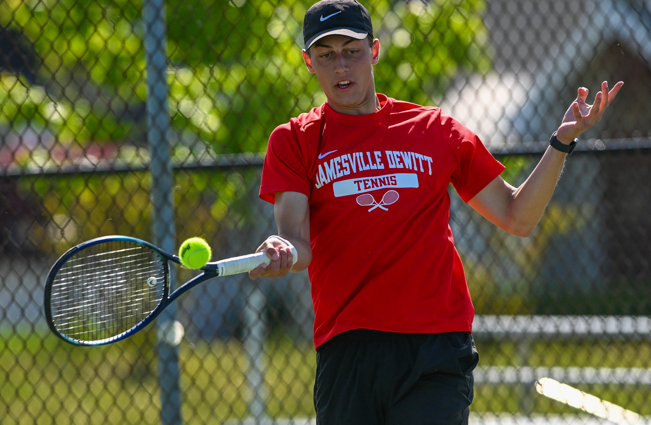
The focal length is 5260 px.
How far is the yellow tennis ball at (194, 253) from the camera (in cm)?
1163.1
